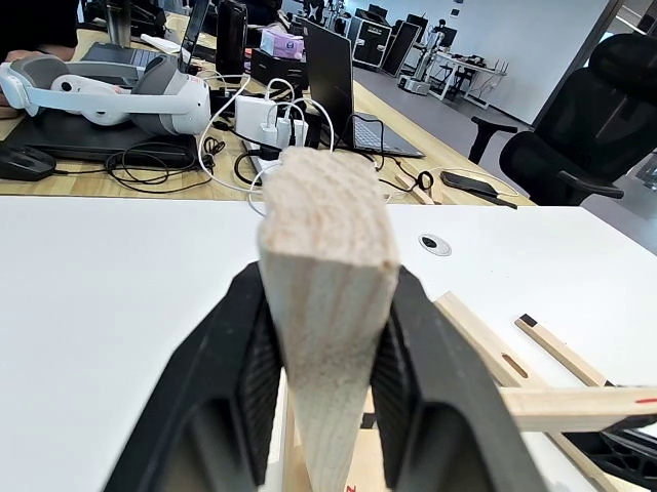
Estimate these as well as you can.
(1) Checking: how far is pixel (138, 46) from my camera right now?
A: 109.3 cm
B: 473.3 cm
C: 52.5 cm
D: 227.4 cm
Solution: A
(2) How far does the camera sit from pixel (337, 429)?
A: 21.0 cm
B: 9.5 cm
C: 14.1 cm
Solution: B
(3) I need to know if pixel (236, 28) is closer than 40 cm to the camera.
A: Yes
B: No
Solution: B
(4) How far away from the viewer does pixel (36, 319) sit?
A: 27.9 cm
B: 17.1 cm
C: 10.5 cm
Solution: A
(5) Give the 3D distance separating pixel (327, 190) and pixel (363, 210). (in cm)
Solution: 1.0 cm
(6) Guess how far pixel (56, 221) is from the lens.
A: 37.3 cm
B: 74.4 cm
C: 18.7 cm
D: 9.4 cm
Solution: A
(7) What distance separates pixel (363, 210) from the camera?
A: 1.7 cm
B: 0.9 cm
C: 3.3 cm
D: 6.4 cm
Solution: D
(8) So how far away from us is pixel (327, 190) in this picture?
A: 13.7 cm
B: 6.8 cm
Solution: B
